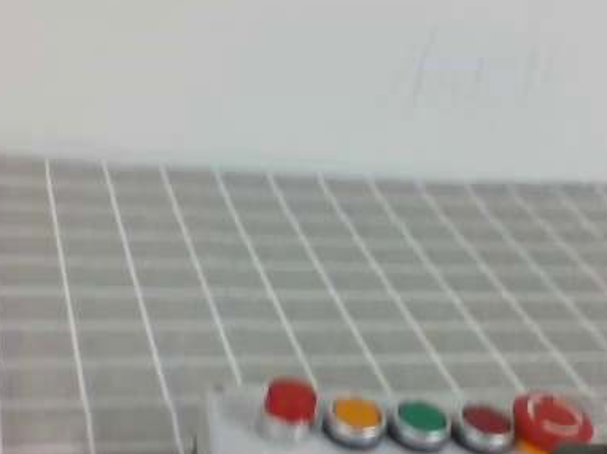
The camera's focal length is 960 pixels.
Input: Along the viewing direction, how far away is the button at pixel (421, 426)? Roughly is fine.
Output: It's 45 centimetres away.
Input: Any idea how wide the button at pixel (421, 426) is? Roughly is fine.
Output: 3 centimetres wide.
